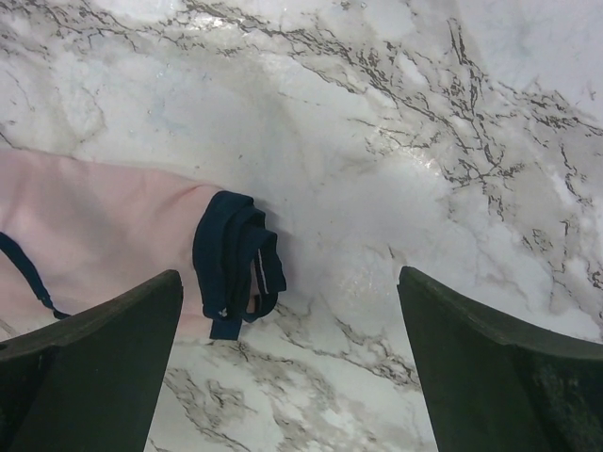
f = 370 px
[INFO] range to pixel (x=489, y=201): 185 mm
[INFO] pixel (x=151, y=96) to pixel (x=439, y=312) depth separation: 85 mm
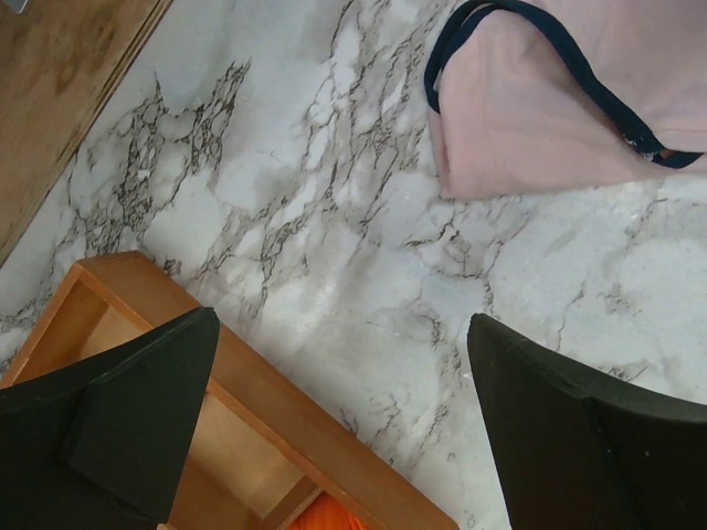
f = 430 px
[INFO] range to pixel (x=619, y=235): 219 mm
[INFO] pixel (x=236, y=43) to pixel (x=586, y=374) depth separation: 147 mm
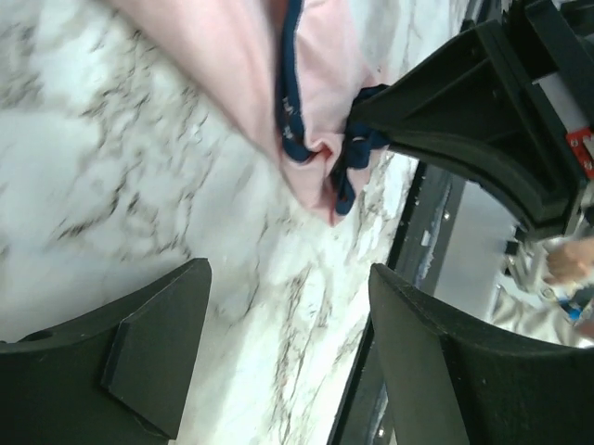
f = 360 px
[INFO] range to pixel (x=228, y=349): 186 mm
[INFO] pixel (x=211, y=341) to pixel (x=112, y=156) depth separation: 51 mm
